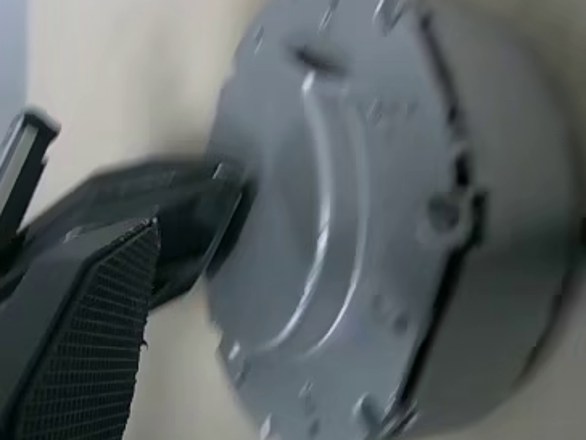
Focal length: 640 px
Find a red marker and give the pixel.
No red marker in this image
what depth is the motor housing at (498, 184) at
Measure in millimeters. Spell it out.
Eighty-eight millimetres
